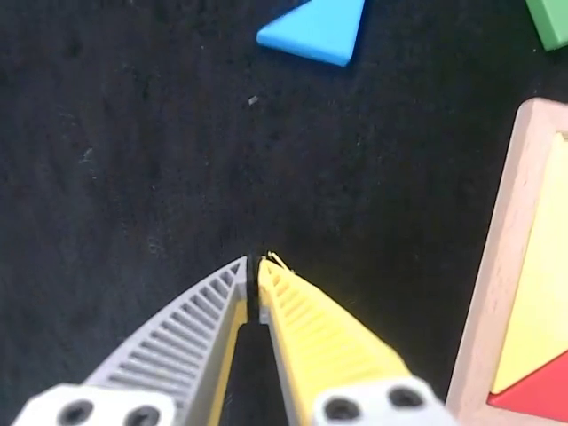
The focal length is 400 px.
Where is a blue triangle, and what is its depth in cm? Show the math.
Pixel: (318, 31)
Endpoints: (281, 16), (356, 34)
Size in the image = sqrt((356 - 281)^2 + (34 - 16)^2) = 77 px
Physical size: about 2.7 cm
Depth = focal length * physical size / size in the image = 400 * 2.7 / 77 = 14.0 cm
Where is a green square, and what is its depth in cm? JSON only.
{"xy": [553, 28], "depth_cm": 14.5}
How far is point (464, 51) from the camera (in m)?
0.148
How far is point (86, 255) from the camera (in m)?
0.140
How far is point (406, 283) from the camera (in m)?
0.146
